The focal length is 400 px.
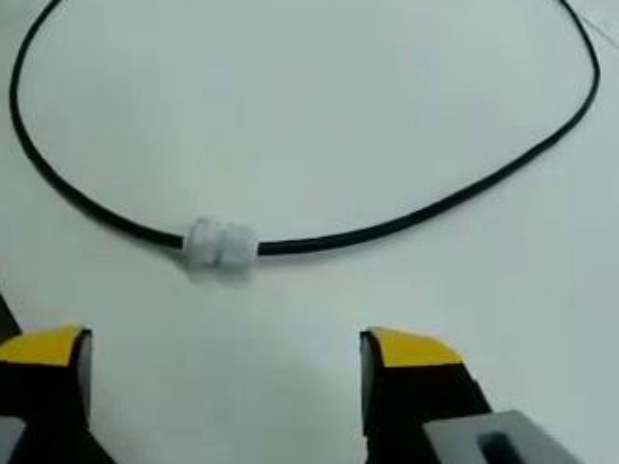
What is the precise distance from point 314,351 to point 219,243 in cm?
6.5

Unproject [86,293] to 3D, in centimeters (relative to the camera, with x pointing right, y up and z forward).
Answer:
(-10.3, -3.3, 16.4)

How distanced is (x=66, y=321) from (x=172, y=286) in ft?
0.182

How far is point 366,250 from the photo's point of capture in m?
0.191

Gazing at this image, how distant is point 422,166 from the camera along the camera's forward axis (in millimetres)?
215

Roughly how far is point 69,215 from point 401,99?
208mm

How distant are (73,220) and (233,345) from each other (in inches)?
4.13

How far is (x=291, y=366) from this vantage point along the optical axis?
0.165 metres

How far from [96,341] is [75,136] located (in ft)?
0.408

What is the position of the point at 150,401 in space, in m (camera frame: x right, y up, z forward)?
(-0.064, -0.076, 0.149)

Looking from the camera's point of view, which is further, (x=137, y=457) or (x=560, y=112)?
(x=560, y=112)

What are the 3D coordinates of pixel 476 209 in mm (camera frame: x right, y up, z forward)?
(94, 9, 207)

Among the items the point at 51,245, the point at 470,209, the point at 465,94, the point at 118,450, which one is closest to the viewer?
the point at 118,450

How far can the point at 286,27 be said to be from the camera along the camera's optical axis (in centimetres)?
25.6

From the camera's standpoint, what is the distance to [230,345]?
6.49 inches

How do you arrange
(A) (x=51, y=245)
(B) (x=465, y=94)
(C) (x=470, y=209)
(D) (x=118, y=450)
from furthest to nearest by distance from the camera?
(B) (x=465, y=94), (C) (x=470, y=209), (A) (x=51, y=245), (D) (x=118, y=450)

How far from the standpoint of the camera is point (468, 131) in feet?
0.758

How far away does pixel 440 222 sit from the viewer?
0.202 m

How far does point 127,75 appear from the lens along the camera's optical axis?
22.2 cm

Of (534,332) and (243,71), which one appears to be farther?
(243,71)

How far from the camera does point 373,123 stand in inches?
8.84

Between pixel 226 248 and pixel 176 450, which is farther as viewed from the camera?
pixel 226 248

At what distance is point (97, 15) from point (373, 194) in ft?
0.842
